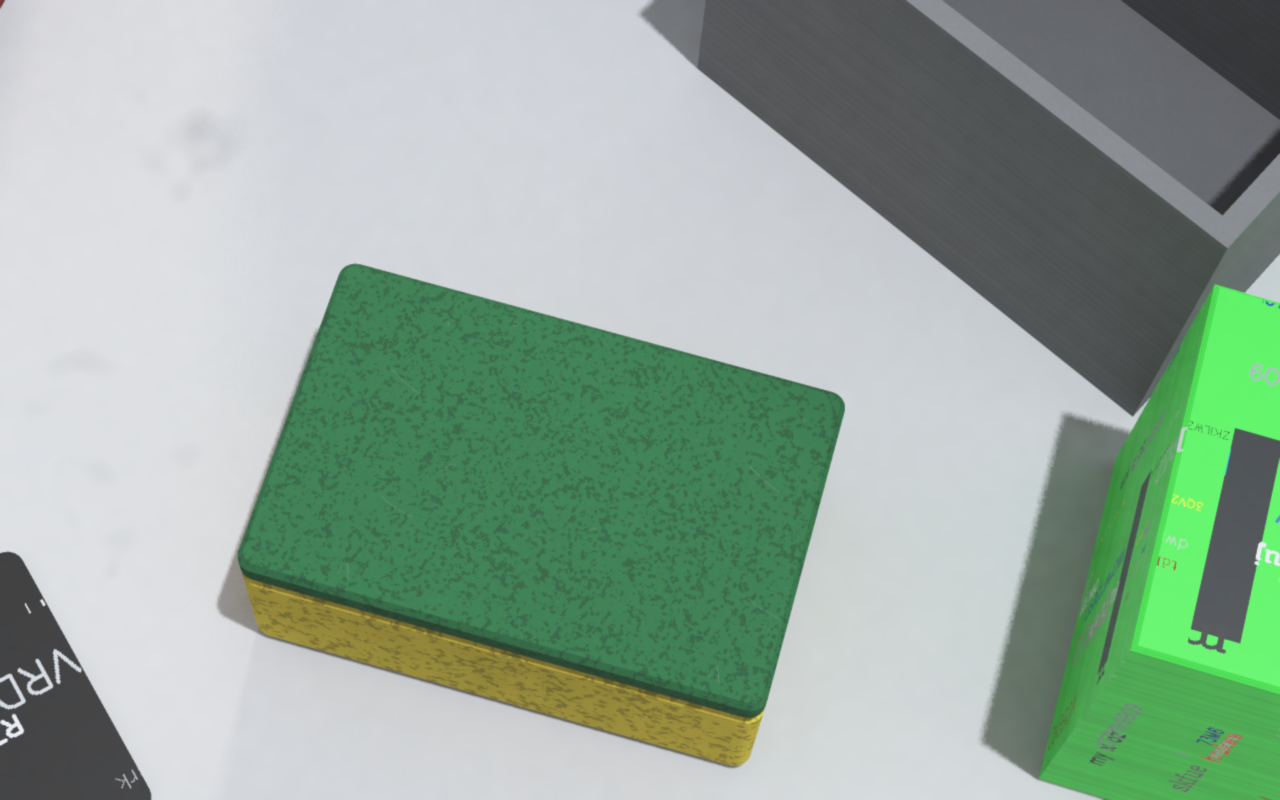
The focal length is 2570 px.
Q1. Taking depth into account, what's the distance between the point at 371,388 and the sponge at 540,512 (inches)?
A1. About 1.4 in

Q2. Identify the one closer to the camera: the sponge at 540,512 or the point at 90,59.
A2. The sponge at 540,512

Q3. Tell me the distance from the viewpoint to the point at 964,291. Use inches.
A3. About 18.8 in

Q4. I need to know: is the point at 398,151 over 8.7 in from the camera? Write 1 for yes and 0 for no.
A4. 1

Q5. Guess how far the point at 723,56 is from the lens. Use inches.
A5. About 19.0 in

